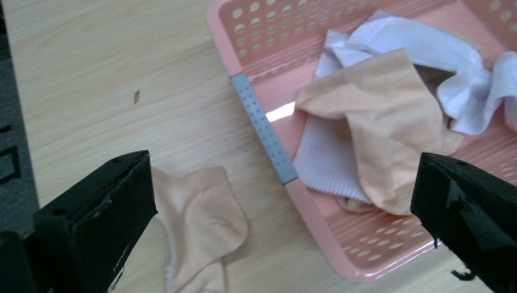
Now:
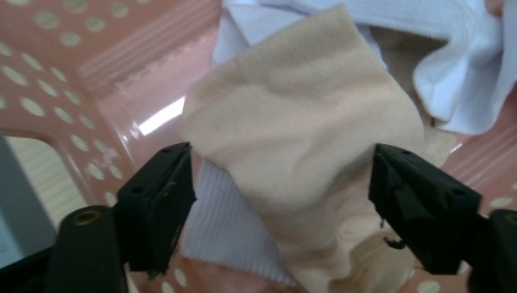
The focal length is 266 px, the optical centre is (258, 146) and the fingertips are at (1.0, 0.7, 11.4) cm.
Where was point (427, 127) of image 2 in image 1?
[445, 126]
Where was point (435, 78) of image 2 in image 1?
[450, 96]
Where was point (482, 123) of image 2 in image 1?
[479, 129]
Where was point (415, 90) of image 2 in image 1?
[438, 98]
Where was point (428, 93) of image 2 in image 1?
[445, 102]
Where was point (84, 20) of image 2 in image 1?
[254, 44]
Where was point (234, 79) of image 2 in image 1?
[338, 82]
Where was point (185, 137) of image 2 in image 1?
[307, 107]
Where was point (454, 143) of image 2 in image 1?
[462, 140]
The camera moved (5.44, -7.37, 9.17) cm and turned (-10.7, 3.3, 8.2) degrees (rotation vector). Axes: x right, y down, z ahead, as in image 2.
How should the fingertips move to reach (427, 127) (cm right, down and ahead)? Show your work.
Same point in image 1: (445, 126)
Lens distortion: small
Without the rotation = (445, 126) rotated by (10.7, -3.3, -8.2) degrees = (422, 51)
Parallax in y = 51 - 127 = -76 px
Pixels from centre = 51 - 146 = -95 px
Depth = (focal length * move down - pixels from centre * move ahead) / parallax = (266 * (-7.37) - (-95) * 9.17) / (-76) = (-1960.42 - (-871.15)) / (-76) = -1089.27 / (-76) = 14.3 cm
Right of the camera = (x - centre x) * depth / focal length = (427 - 258) * 14.3 / 266 = 9.1 cm
Down from the camera = (y - centre y) * depth / focal length = (127 - 146) * 14.3 / 266 = -1.0 cm
From the fingertips = (right, down, depth) - fingertips = (9.1, -1.0, 14.3) - (1.0, 0.7, 11.4) = (8.1, -1.7, 2.9) cm
Would the fingertips close on that exact spot? no
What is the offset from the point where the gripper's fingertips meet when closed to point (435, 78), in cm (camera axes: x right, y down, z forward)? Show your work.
Same point in image 1: (450, 96)
Lens distortion: small
Without the rotation = (450, 96) rotated by (10.7, -3.3, -8.2) degrees = (426, 18)
Parallax in y = 18 - 78 = -60 px
Pixels from centre = 18 - 146 = -128 px
Depth = (focal length * move down - pixels from centre * move ahead) / parallax = (266 * (-7.37) - (-128) * 9.17) / (-60) = (-1960.42 - (-1173.76)) / (-60) = -786.66 / (-60) = 13.1 cm
Right of the camera = (x - centre x) * depth / focal length = (435 - 258) * 13.1 / 266 = 8.7 cm
Down from the camera = (y - centre y) * depth / focal length = (78 - 146) * 13.1 / 266 = -3.3 cm
From the fingertips = (right, down, depth) - fingertips = (8.7, -3.3, 13.1) - (1.0, 0.7, 11.4) = (7.7, -4.0, 1.7) cm
Would the fingertips close on that exact spot? no
